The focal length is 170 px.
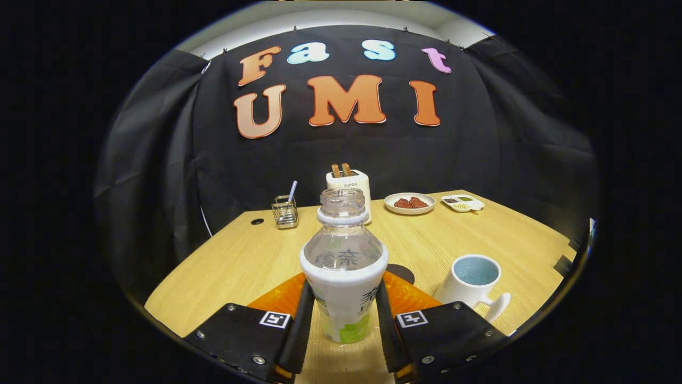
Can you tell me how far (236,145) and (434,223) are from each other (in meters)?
0.877

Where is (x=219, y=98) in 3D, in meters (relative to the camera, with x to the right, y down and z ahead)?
(-0.661, -0.599, 0.574)

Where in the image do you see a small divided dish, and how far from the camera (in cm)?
(462, 202), 56.2 cm

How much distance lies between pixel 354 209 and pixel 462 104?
109.4 centimetres

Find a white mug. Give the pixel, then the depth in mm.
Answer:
(471, 288), 131 mm

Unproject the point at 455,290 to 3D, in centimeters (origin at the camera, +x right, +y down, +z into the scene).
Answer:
(13.2, 12.6, 15.0)

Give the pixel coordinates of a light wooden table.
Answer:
(240,261)

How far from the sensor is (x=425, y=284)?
25.2cm

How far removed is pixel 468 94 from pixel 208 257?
1.488m

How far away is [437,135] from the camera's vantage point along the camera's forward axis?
736 millimetres

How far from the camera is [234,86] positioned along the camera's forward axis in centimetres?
56.7

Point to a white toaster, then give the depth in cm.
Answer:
(355, 182), 44.7 cm

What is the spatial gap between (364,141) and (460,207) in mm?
495

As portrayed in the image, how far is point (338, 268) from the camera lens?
0.095 metres

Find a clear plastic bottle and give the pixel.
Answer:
[343, 266]

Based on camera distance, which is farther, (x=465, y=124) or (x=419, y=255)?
(x=465, y=124)

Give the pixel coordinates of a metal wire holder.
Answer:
(285,212)

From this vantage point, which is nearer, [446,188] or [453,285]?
[453,285]

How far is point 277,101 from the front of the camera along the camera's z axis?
624mm

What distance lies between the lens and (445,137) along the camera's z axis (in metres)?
0.743

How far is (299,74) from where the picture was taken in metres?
0.590

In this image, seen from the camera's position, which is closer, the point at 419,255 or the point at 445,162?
the point at 419,255

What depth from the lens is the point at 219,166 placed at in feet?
2.218
